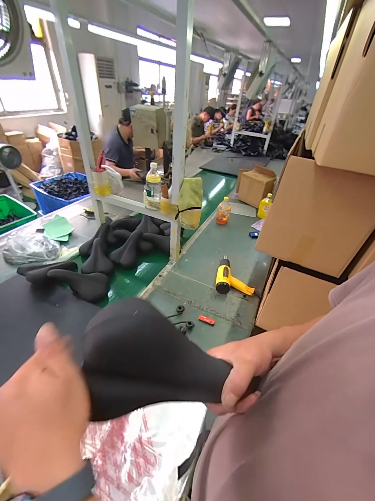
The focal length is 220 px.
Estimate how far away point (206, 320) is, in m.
0.965
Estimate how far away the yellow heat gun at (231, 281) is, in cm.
117.8
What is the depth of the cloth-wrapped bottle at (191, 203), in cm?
101.5
